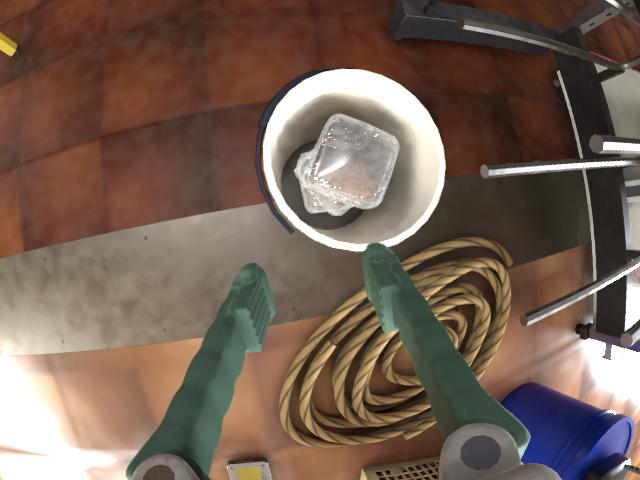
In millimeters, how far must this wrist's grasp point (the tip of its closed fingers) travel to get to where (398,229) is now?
344

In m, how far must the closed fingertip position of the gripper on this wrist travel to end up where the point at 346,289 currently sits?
0.566

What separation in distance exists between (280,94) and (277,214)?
0.579 feet

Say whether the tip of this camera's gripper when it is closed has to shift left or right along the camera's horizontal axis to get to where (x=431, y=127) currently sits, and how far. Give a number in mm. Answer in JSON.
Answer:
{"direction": "right", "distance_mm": 176}

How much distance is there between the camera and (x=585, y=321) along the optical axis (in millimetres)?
878

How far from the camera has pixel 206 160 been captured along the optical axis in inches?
26.75

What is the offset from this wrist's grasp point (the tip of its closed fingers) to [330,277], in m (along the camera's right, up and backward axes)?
(0.025, -0.060, -0.550)

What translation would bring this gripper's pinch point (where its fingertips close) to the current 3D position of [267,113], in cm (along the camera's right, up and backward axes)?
(-7.3, 20.4, -26.8)

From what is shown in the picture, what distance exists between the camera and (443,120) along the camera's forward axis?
0.771 m

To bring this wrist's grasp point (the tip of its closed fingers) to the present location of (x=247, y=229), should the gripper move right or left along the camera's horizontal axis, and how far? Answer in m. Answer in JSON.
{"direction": "left", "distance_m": 0.154}

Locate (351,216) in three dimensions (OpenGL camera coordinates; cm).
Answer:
(7.0, 5.2, -72.9)

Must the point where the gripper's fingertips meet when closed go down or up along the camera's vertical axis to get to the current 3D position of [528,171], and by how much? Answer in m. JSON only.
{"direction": "up", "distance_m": 0.135}

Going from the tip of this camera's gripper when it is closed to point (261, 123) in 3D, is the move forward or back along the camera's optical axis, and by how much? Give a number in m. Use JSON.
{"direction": "forward", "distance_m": 0.267}

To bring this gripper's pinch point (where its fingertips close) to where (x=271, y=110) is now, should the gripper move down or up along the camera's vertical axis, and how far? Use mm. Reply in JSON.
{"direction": "up", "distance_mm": 209}

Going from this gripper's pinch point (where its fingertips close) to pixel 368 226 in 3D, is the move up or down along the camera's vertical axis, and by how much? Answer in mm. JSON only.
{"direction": "up", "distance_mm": 48}

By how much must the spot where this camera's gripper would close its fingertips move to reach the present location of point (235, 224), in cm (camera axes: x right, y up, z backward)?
(-18.0, 5.6, -51.6)

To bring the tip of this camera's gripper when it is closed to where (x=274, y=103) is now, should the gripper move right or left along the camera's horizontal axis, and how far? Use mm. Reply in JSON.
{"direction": "left", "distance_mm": 64}

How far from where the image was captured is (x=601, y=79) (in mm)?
591
